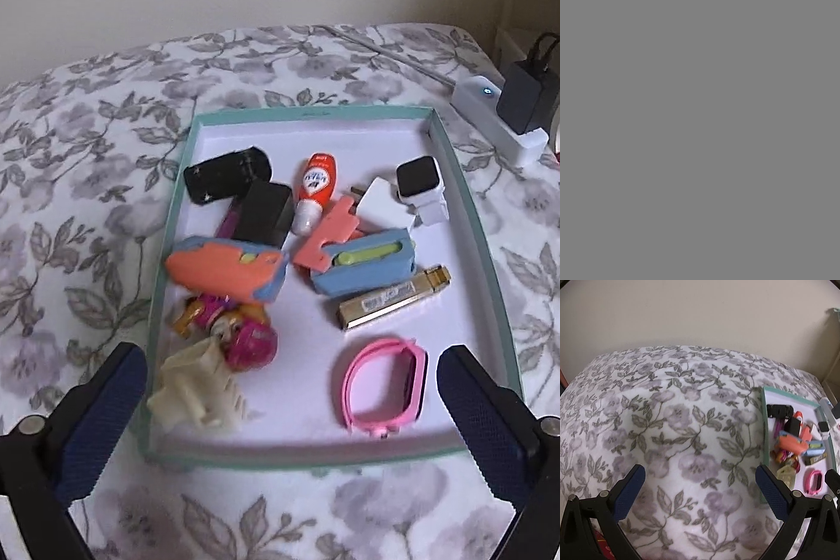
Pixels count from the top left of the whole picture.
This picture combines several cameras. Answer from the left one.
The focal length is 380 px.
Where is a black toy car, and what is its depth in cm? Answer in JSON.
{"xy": [226, 174], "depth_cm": 29.4}
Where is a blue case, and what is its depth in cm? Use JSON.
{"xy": [362, 267], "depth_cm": 23.7}
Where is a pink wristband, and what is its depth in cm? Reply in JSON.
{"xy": [384, 386], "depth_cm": 22.4}
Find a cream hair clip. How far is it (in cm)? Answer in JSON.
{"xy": [198, 386], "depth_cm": 19.5}
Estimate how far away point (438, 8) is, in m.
0.49
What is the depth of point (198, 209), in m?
0.31
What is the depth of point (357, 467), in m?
0.20
